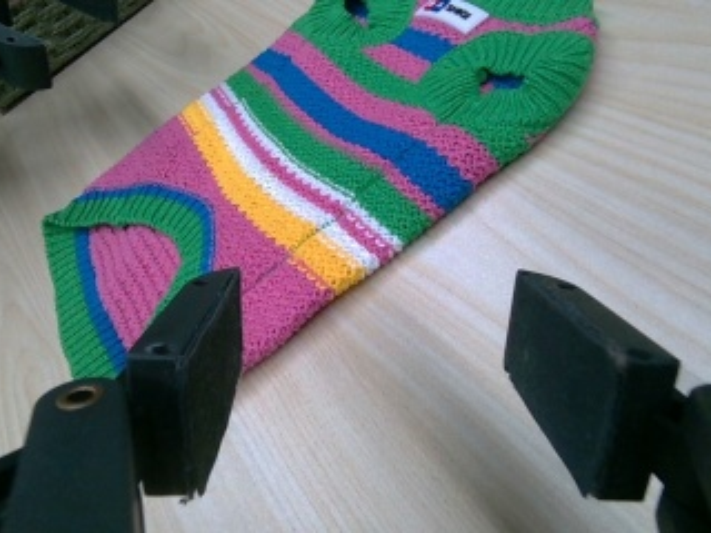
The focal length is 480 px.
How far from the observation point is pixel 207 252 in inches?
7.84

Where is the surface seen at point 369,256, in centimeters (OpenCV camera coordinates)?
(0.5, -0.4, 17.5)

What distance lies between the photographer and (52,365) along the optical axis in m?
0.209

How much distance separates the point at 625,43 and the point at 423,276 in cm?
13.0

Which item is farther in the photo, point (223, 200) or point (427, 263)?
point (223, 200)

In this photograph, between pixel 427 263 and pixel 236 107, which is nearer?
pixel 427 263

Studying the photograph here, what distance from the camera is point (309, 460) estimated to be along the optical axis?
0.499 feet

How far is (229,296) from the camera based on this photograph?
0.089m

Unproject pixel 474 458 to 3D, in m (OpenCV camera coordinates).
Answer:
(0.033, 0.054, 0.138)

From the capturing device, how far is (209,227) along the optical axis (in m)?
0.208

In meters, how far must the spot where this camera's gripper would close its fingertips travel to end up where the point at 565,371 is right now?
0.046

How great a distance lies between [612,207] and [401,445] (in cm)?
10.4

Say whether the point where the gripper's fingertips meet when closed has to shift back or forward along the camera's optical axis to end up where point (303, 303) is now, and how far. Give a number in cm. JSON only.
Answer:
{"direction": "forward", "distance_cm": 5.8}

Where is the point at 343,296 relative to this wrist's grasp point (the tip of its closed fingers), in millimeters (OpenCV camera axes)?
(-7, 5, 67)

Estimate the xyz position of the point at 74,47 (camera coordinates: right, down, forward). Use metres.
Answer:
(-0.221, -0.172, 0.365)

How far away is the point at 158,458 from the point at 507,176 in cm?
15.8

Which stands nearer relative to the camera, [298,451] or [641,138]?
[298,451]

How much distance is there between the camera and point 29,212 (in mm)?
280

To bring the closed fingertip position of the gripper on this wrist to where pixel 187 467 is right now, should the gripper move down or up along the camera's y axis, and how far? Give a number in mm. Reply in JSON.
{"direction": "down", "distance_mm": 23}

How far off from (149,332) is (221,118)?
0.662 ft

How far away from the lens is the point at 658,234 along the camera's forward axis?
0.509ft

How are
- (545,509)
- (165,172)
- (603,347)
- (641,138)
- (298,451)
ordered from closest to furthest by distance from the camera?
(603,347), (545,509), (298,451), (641,138), (165,172)

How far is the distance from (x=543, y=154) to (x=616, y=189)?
0.097 feet

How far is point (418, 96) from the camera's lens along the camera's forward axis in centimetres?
20.7

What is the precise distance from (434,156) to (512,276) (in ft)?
0.176

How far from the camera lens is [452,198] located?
0.179 meters

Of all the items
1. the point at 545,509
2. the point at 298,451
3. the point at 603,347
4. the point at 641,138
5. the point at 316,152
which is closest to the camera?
the point at 603,347
